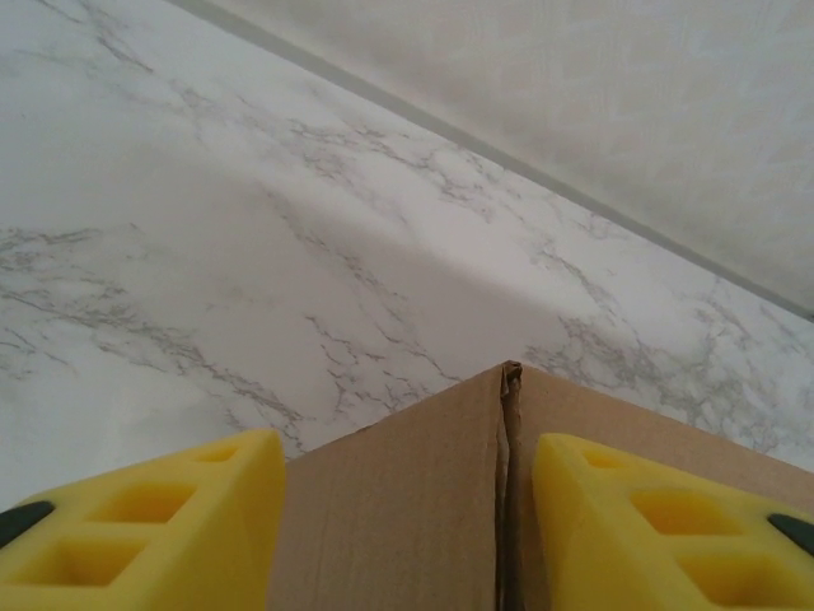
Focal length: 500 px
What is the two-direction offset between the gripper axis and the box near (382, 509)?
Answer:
Go 0.7 cm left and 2.8 cm down.
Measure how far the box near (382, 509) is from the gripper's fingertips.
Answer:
About 3.1 cm from the box near (382, 509).
